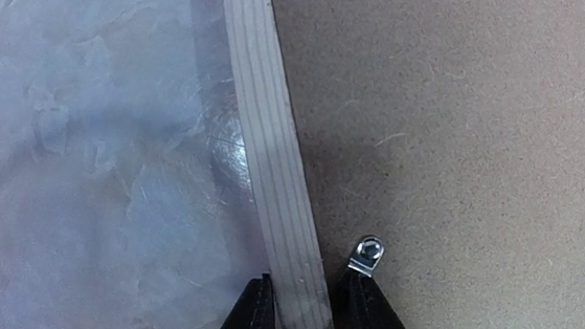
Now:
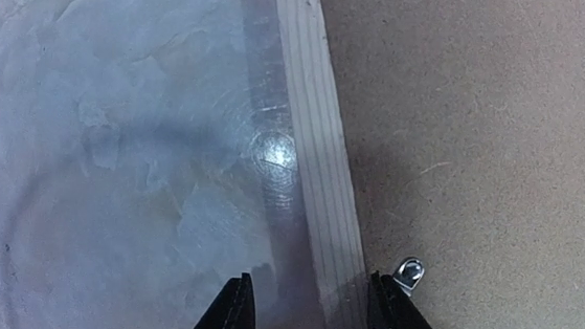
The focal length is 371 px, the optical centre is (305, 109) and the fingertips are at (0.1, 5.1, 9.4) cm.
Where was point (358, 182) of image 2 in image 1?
[308, 157]
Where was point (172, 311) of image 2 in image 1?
[125, 300]
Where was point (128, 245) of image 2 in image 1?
[78, 232]
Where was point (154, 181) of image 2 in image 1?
[102, 163]
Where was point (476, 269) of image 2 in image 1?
[441, 247]
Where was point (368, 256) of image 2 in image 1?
[323, 235]
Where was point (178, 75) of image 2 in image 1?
[125, 53]
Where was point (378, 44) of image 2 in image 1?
[326, 13]
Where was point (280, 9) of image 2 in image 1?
out of view
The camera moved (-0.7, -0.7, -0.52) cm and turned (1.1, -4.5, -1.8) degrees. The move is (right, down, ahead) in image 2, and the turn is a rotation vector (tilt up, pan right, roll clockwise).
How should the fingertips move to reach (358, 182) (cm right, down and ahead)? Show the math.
Same point in image 1: (308, 157)
Lens distortion: small
Corrected for the turn = (308, 157) rotated by (-1.1, 4.5, 1.8) degrees = (336, 165)
Parallax in x = 336 − 358 = -22 px
Pixels from centre = 336 − 305 = 31 px
Depth = (focal length × move right − pixels from centre × move ahead) / parallax = (371 × (-0.7) − 31 × (-0.52)) / (-22) = (-259.7 − (-16.12)) / (-22) = -243.58 / (-22) = 11.1 cm
Right of the camera = (x − centre x) × depth / focal length = (358 − 305) × 11.1 / 371 = 1.6 cm
Down from the camera = (y − centre y) × depth / focal length = (182 − 109) × 11.1 / 371 = 2.2 cm
Offset = (right, down, depth) − fingertips = (1.6, 2.2, 11.1) − (0.1, 5.1, 9.4) = (1.5, -2.9, 1.7) cm
Between the fingers? no
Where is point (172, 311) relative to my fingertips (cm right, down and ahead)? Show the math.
Same point in image 1: (125, 300)
Lens distortion: too large to triangulate
Depth by eye ≈ 11.1 cm
Right of the camera ≈ -4.7 cm
Down from the camera ≈ 7.1 cm
Offset = (right, down, depth) − fingertips = (-4.7, 7.1, 11.1) − (0.1, 5.1, 9.4) = (-4.8, 2.0, 1.7) cm
Between the fingers? no
